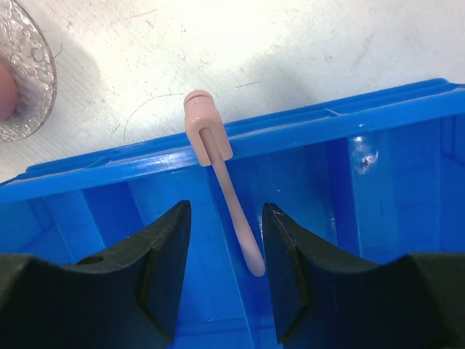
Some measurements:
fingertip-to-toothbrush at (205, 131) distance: 5 centimeters
